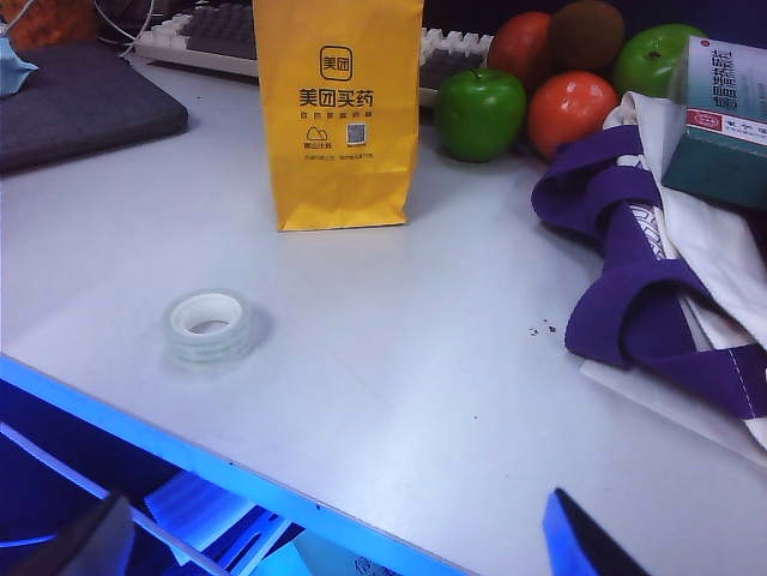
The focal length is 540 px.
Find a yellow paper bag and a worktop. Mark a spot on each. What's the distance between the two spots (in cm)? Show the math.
Yellow paper bag: at (338, 108), depth ~ 34.2 cm
Worktop: at (456, 396), depth ~ 27.8 cm
Offset across the image ~ 18.0 cm
Depth offset = 34.2 - 27.8 = 6.4 cm
Total distance = sqrt(offset across the image**2 + depth offset**2) = sqrt(18.0**2 + 6.4**2) = 19.1 cm
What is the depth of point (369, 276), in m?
0.356
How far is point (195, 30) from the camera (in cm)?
66.7
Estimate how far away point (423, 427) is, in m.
0.262
